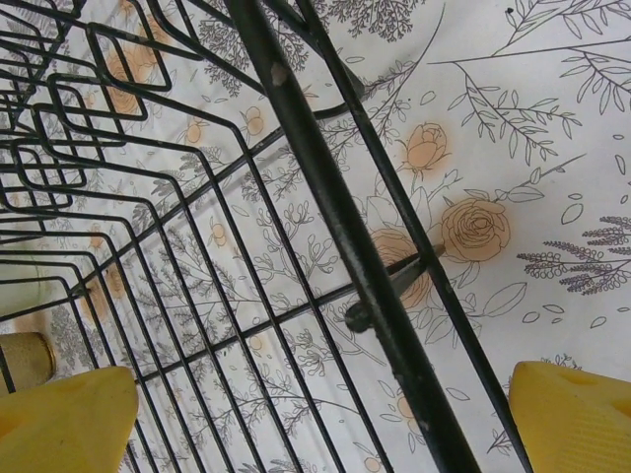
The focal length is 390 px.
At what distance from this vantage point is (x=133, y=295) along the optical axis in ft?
0.932

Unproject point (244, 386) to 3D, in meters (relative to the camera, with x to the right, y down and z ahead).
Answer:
(-0.046, 0.093, 0.236)

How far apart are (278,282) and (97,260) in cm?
18.0

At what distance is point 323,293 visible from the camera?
197 mm

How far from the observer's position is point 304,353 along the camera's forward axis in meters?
0.209

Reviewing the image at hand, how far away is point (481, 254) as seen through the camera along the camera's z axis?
156 mm

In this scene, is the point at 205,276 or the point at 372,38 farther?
the point at 205,276

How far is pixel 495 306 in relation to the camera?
15.6cm

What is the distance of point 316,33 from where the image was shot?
110mm

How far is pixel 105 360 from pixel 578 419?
33.9 centimetres

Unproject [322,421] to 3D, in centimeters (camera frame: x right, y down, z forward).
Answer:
(0.2, 10.1, 20.8)

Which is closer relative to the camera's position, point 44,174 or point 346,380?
point 346,380

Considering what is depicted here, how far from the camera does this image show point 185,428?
0.886 feet

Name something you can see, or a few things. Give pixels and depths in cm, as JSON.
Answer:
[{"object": "rim bar", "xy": [335, 216], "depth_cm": 5.6}]

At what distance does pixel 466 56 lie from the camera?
0.489 feet

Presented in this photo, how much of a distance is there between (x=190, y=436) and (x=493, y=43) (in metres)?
0.294

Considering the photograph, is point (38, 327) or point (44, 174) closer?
point (44, 174)

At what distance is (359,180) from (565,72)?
0.088 meters
